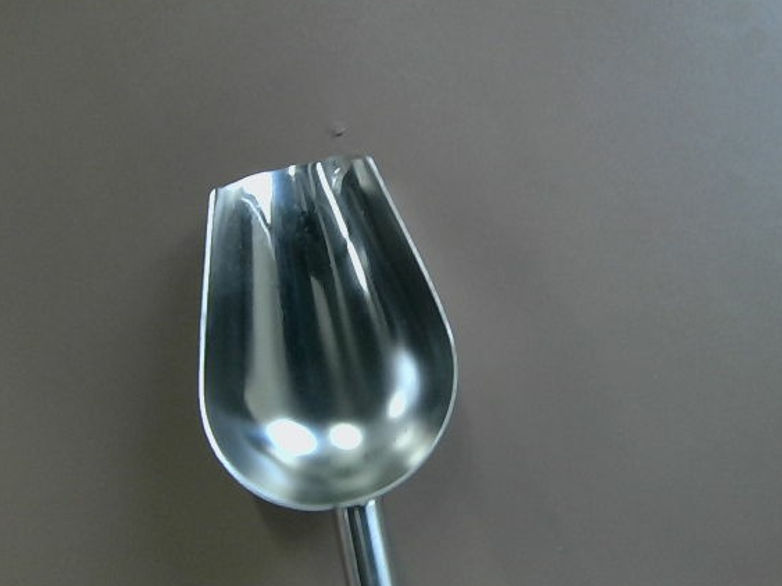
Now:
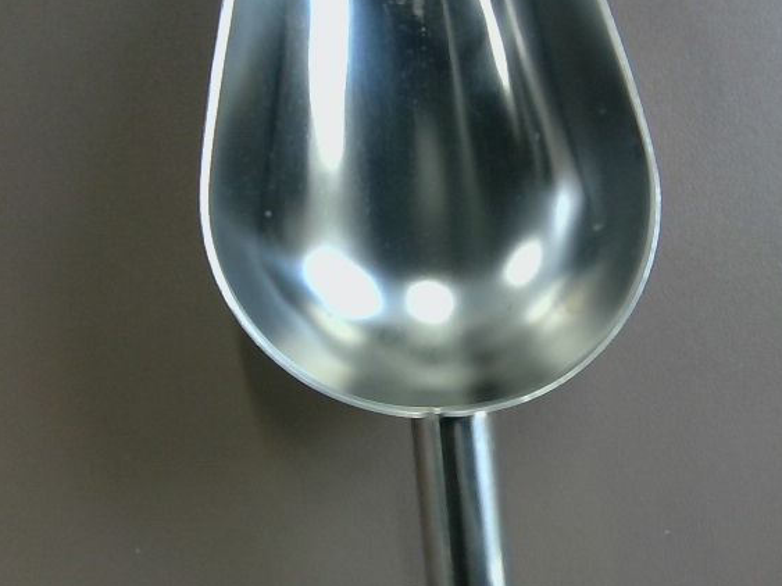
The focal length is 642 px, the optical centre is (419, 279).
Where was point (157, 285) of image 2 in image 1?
[193, 464]
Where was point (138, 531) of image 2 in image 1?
out of view
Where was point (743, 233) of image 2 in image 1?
[551, 338]
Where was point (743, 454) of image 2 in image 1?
[595, 483]
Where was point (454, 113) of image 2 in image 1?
[343, 318]
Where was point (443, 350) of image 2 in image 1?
[353, 466]
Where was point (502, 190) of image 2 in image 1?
[379, 358]
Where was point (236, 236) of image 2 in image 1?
[225, 429]
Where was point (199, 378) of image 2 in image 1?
[230, 518]
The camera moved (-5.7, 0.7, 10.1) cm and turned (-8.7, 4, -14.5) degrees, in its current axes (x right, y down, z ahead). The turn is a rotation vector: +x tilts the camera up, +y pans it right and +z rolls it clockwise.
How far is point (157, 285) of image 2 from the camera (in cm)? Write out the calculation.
Same point in image 1: (193, 464)
Lens distortion: small
Corrected for the turn = (193, 464) rotated by (8.7, -4, 14.5) degrees = (120, 299)
Parallax in x = 120 - 157 = -37 px
Pixels from centre = 120 - 419 = -299 px
Depth = (focal length * move right - pixels from centre * move ahead) / parallax = (642 * (-5.7) - (-299) * 10.1) / (-37) = (-3659.4 - (-3019.9)) / (-37) = -639.5 / (-37) = 17.3 cm
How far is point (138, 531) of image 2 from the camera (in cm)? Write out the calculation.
Same point in image 1: out of view, so can't triangulate
Depth by eye ~ 17.7 cm
